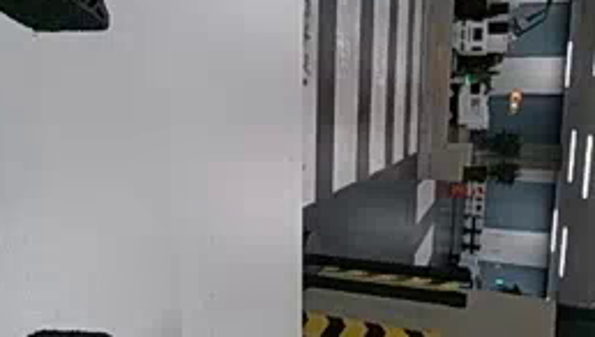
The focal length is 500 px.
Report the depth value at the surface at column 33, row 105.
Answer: 0.27 metres
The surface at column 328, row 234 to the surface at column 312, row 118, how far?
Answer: 0.81 metres
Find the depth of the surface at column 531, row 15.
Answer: 12.47 metres
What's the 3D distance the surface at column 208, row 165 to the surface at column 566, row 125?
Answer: 13.85 metres
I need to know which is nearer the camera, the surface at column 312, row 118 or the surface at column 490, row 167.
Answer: The surface at column 312, row 118
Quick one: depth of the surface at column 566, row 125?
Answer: 12.46 metres
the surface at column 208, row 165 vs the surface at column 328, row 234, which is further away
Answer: The surface at column 328, row 234
